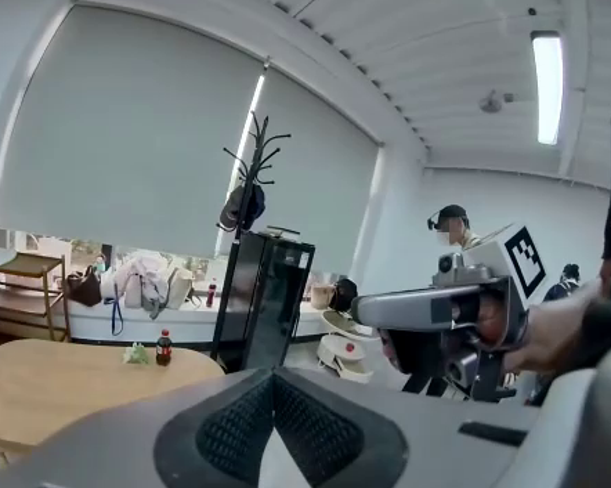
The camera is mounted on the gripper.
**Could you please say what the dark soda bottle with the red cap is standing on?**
A light wooden table.

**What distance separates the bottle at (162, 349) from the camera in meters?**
0.64

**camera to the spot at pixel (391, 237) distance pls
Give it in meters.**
2.84

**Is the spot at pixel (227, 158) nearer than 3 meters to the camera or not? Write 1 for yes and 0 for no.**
1

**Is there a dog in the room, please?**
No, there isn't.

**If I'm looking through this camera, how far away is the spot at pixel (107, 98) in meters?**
0.90

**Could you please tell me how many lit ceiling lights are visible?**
There is one lit ceiling light.

